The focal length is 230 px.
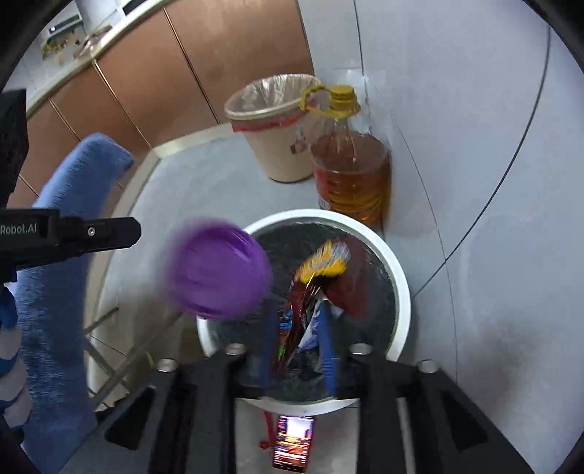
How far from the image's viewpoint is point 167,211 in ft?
2.548

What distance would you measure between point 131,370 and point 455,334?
0.822 m

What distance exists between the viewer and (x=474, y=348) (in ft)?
0.397

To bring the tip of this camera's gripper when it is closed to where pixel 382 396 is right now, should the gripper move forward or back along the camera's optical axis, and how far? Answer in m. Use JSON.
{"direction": "back", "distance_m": 0.077}

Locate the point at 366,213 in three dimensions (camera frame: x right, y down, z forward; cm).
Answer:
(15.3, -7.8, 47.6)

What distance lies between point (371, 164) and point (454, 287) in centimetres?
27.7

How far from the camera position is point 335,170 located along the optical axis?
0.384 meters

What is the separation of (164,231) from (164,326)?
35.1cm

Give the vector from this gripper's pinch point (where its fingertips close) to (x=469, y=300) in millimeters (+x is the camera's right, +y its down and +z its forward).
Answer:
(139, 6, 10)

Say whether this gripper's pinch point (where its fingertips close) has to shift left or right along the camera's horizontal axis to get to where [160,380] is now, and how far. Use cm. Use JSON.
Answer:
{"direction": "left", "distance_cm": 4.6}

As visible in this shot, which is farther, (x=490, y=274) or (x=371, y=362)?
(x=490, y=274)

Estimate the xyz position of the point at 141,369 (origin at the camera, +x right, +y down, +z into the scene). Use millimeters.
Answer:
(-482, 375, 500)

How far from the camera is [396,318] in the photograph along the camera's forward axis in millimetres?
210

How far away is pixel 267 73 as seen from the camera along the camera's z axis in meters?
0.652

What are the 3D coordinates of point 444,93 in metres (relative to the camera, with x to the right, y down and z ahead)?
(0.132, -0.139, 0.132)

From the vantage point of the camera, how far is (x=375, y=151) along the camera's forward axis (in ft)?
1.232

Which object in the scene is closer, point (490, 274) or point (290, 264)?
point (490, 274)

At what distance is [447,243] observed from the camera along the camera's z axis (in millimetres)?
186

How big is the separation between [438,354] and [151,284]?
77.4 cm

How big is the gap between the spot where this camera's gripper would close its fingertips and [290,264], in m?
0.235

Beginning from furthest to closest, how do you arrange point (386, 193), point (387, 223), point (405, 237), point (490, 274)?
point (387, 223)
point (386, 193)
point (405, 237)
point (490, 274)

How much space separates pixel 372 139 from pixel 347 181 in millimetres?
104

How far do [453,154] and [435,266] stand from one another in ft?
0.402

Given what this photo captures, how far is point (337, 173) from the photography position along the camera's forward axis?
1.264 feet

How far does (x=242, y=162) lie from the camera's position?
0.805 meters

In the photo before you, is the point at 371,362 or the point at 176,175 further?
the point at 176,175

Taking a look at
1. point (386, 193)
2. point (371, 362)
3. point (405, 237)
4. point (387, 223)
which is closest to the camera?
point (371, 362)
